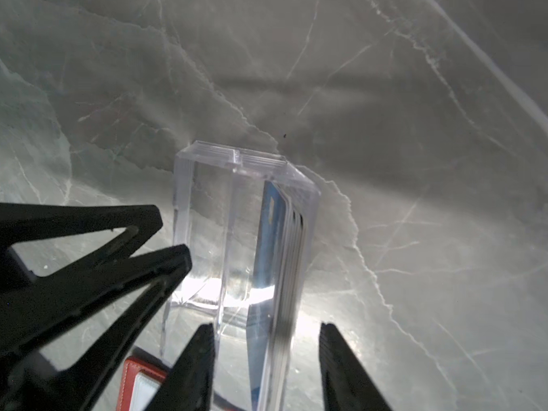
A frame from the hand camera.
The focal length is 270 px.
The lateral move that lines the hand up with the red card holder at [135, 385] is nine centimetres to the left.
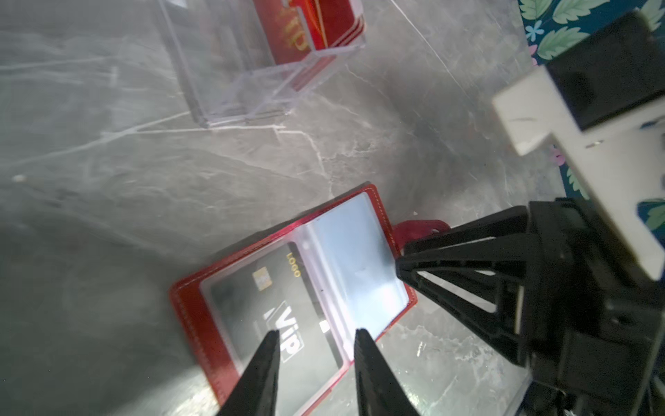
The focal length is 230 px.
The lateral move that lines the hand up with the dark credit card at [251, 298] is four centimetres to the left.
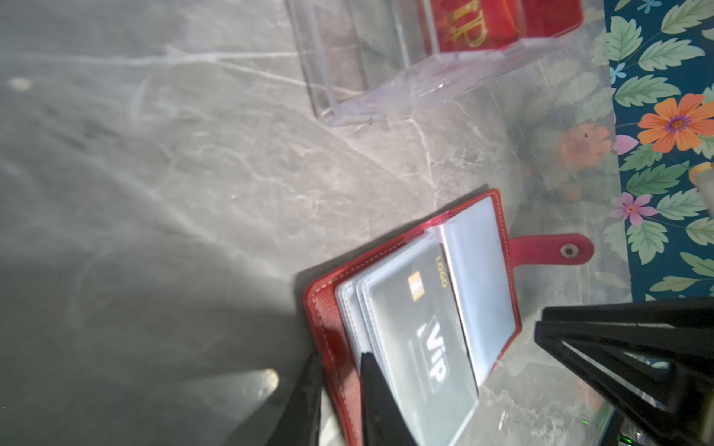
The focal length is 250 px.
The lateral move that lines the hand up with the dark card at [425, 328] is four centimetres to the right.
